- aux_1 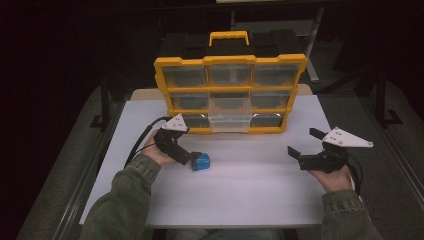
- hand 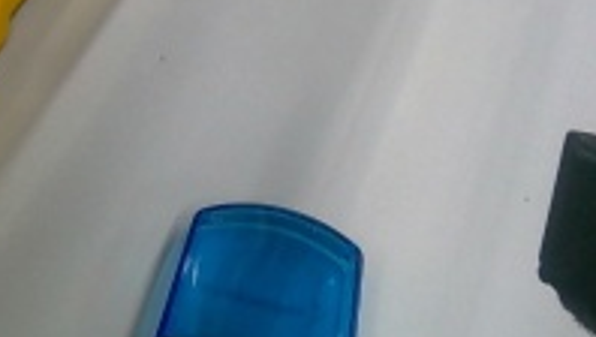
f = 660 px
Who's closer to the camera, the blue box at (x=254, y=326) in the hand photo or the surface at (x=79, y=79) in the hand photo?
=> The blue box at (x=254, y=326) in the hand photo, I think.
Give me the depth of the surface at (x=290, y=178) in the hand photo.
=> About 8.5 inches.
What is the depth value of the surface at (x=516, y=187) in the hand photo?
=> Roughly 8.9 inches.
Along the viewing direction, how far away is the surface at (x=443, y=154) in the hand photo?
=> It's 9.0 inches away.
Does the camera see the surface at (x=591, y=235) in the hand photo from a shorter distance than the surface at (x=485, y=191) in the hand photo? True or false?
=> True.
